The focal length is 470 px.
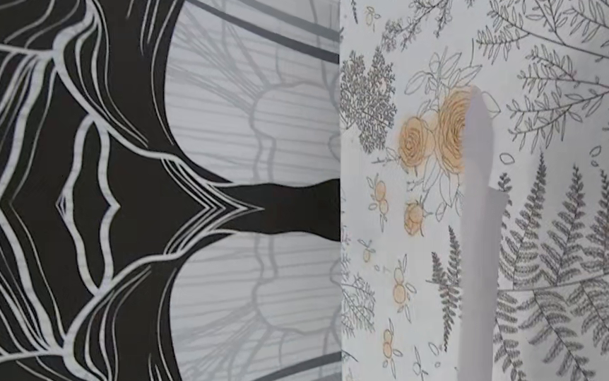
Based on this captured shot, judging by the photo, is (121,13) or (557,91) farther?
(121,13)

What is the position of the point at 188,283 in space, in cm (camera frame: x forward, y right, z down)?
(36.9, -7.4, 6.2)

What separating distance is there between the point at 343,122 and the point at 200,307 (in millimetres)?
158

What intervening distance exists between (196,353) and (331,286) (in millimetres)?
108

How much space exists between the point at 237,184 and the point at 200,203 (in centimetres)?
2.8

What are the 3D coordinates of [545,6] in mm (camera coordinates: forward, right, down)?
(190, 101, -75)

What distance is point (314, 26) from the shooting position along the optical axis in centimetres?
40.5

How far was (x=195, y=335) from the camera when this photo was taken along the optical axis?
14.51 inches

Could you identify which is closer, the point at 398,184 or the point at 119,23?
the point at 398,184

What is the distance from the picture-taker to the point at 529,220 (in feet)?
0.624

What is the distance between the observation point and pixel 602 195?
15.7cm

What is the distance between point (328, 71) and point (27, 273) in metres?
0.232

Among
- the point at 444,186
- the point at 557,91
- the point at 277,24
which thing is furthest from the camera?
the point at 277,24

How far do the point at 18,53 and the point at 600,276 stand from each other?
0.334m

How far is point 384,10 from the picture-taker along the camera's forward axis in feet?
1.030

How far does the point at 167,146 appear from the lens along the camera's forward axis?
0.367 meters

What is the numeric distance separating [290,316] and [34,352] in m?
0.151

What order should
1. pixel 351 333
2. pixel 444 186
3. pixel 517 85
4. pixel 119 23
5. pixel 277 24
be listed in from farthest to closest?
pixel 277 24 → pixel 119 23 → pixel 351 333 → pixel 444 186 → pixel 517 85

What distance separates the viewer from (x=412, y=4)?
0.286m

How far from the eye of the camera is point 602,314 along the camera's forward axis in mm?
153

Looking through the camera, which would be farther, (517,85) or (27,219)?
(27,219)

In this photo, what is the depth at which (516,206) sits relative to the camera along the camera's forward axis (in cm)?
19.8

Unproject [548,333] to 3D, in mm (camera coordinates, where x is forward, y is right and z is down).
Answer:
(177, 100, 56)
